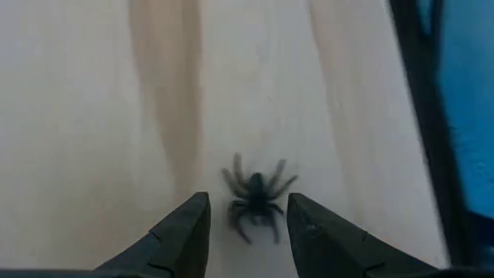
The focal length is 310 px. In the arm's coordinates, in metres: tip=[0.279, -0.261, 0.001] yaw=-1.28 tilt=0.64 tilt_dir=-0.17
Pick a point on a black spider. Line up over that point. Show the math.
Black spider: pixel (254, 200)
Spot straight below the gripper: (239, 210)
Error right in the image ≈ 0.007 m
Error up in the image ≈ 0.004 m
Image right, in the arm's axes = (cos(yaw), sin(yaw)) = (cos(-1.28), sin(-1.28)) = (0.287, -0.958)
Image up, in the arm's axes = (-sin(yaw), cos(yaw)) = (0.958, 0.287)
Move = error right · image right + error up · image up = 0.007 · (0.287, -0.958) + 0.004 · (0.958, 0.287) = (0.006, -0.006) m
New position = tip + move = (0.279, -0.261) + (0.006, -0.006) = (0.285, -0.267) m
Distance to move = √(0.006² + (-0.006)²) = 0.008 m
Lined up already (within 0.02 m)? 0.008 < 0.02, so yes
